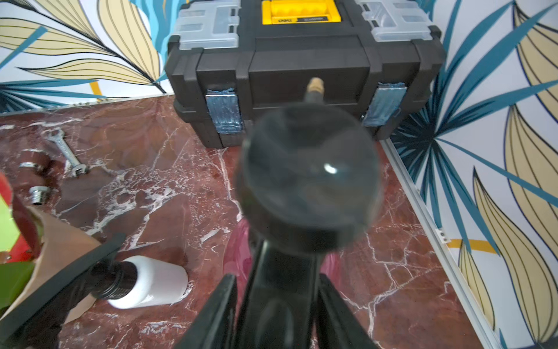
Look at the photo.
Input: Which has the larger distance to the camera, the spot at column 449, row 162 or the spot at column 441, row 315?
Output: spot at column 449, row 162
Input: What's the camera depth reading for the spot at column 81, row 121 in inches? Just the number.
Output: 17.8
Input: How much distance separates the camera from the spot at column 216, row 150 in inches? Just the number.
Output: 16.2
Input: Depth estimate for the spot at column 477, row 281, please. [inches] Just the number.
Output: 12.6
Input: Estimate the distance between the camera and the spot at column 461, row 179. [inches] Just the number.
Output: 12.7
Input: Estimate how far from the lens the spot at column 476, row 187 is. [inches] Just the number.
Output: 11.8
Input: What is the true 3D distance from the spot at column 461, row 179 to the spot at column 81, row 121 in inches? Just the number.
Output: 30.6
